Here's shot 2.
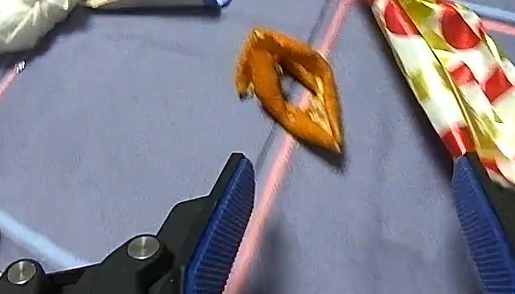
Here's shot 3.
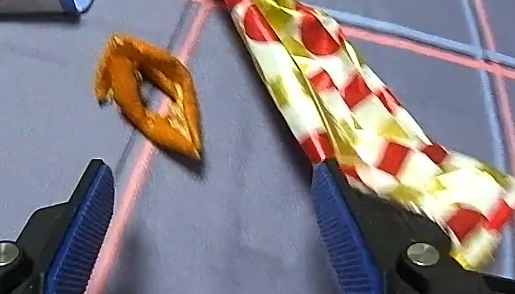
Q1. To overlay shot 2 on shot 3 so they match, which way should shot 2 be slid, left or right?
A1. left

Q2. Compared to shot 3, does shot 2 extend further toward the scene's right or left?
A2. left

